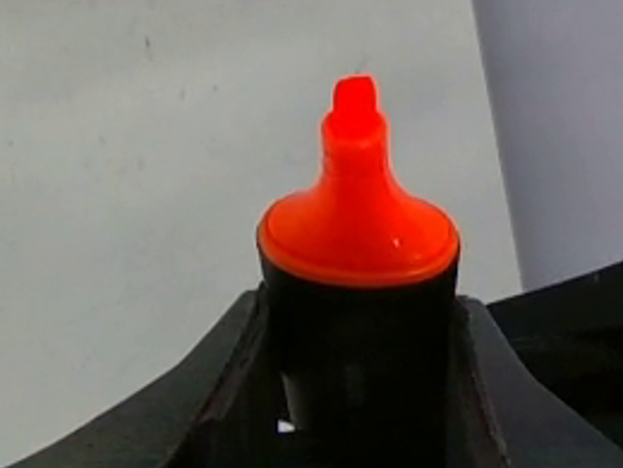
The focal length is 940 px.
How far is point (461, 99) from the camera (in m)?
0.637
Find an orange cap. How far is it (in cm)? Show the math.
Pixel: (348, 234)
Edge pixels: (263, 249), (392, 176)
Size in the image = √((392 - 263)² + (249 - 176)²) = 148 px
Real size ≈ 2.0 cm
Distance = focal length × real size / size in the image = 940 × 2.0 / 148 = 12.7 cm
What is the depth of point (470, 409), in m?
0.098
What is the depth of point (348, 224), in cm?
12.2
